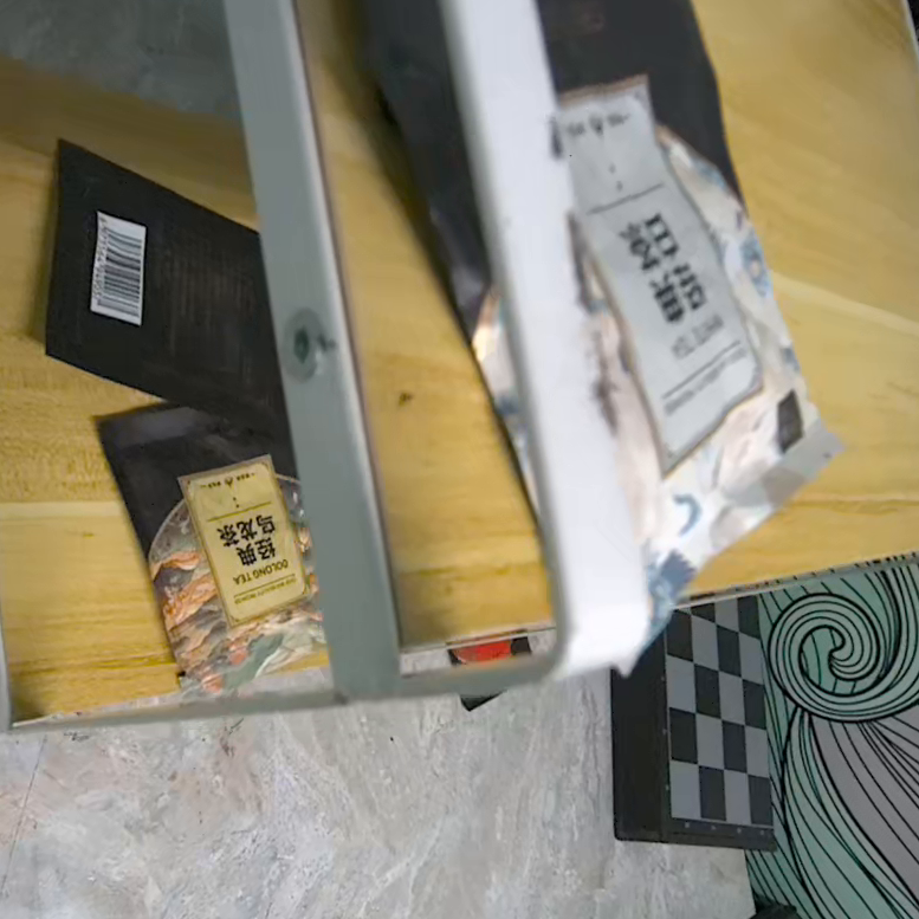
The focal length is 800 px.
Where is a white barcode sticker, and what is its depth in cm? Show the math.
Position in the image: (118, 267)
Edges: (115, 318), (123, 219)
Size in pixels = √((123 − 115)² + (318 − 219)²) = 99 px
Actual size ≈ 3.4 cm
Depth = focal length × actual size ÷ size in pixels = 800 × 3.4 ÷ 99 = 27.5 cm
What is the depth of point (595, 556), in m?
0.070
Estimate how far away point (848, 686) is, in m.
0.752
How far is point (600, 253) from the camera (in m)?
0.106
